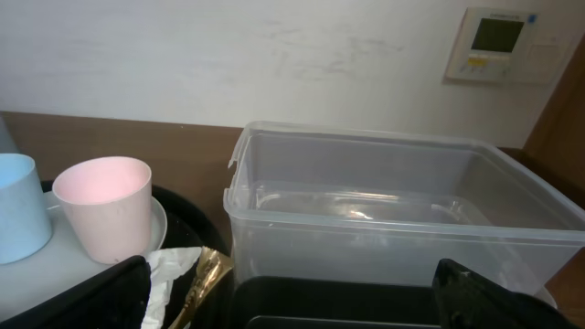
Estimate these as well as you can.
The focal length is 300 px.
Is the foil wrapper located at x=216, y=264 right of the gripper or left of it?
Left.
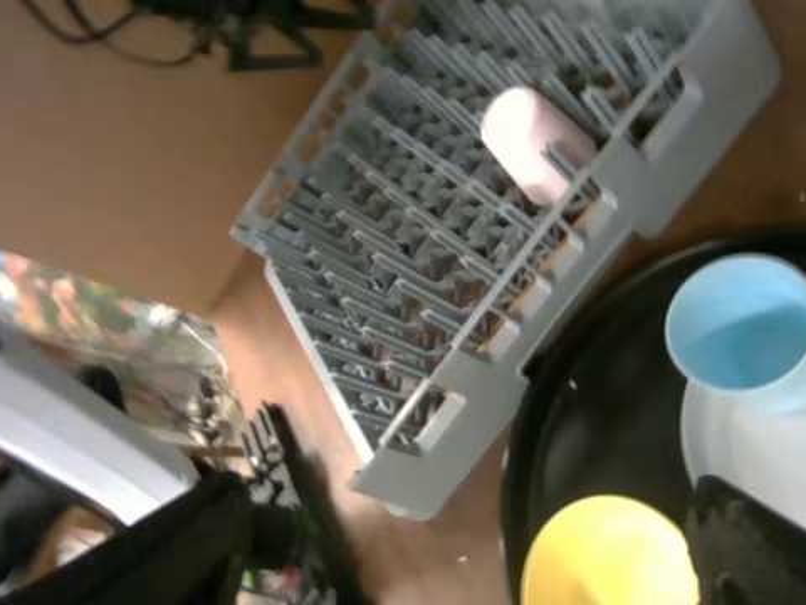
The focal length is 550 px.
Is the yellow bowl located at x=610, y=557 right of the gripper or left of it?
Right.
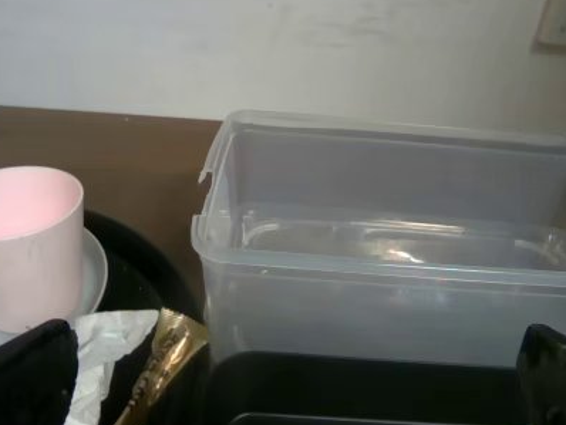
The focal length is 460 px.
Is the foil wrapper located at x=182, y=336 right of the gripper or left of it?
Left.
